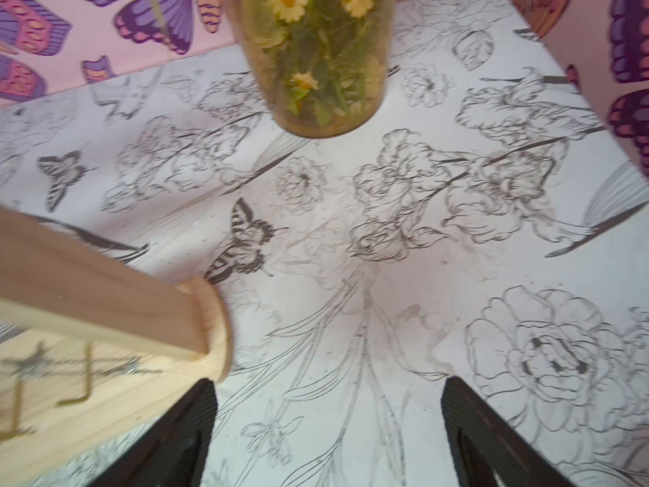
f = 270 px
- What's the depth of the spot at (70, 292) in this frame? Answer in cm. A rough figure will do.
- 12 centimeters
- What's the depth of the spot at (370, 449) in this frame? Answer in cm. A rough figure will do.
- 19 centimeters
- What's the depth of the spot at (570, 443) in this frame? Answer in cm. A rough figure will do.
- 18 centimeters
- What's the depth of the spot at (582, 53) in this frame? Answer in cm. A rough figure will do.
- 30 centimeters
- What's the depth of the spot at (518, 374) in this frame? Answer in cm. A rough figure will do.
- 19 centimeters
